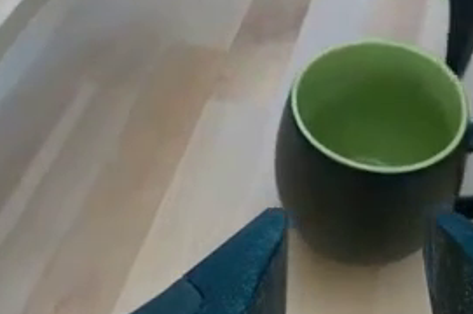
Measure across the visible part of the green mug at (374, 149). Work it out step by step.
Real size ≈ 10.2 cm
Edge pixels: (279, 193), (466, 107)
Size in pixels = sqrt((466 - 279)^2 + (193 - 107)^2) = 206 px
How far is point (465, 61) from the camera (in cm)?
32.0
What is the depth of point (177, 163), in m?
0.372
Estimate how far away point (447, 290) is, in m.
0.091
